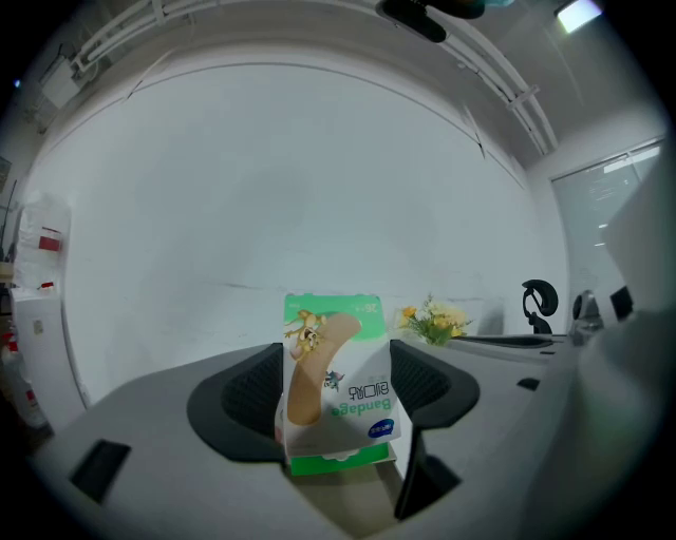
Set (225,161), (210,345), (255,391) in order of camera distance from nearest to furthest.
(255,391), (210,345), (225,161)

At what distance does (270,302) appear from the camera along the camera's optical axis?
37.7 centimetres

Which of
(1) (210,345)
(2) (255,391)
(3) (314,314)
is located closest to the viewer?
(2) (255,391)

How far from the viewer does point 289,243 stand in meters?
0.400

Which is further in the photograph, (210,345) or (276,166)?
(276,166)

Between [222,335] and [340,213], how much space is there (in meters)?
0.461

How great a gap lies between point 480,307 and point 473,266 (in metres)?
0.194

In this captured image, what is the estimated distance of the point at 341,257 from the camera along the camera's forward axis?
1.409 ft

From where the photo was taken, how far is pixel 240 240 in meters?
0.370

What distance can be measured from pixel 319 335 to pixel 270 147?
56.1cm

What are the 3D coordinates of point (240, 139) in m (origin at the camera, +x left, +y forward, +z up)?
(0.314, 0.381, 0.416)

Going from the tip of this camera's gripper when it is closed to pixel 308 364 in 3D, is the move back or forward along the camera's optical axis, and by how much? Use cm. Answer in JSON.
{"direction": "back", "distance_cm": 3.0}

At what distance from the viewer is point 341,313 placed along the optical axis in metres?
0.093

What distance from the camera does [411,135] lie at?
553 mm

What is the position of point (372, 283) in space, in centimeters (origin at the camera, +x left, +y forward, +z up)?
(-9.8, 44.5, -4.2)

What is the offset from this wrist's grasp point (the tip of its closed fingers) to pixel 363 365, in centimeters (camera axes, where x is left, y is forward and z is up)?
(-0.7, -2.7, -0.2)

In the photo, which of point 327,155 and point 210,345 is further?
point 327,155

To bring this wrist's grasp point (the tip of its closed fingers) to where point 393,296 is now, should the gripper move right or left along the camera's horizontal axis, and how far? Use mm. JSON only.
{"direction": "right", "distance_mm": 158}

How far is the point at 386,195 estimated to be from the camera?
48.3 centimetres

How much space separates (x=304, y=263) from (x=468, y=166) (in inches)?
40.05

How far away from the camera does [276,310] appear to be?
37.8cm

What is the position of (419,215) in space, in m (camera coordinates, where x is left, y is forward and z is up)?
(-0.289, 0.511, 0.187)

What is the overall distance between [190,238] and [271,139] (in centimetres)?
38.8

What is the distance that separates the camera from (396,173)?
1.655 feet

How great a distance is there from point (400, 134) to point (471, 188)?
458 millimetres

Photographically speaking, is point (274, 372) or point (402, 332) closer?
point (274, 372)

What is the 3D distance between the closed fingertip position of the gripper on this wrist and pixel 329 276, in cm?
31.0
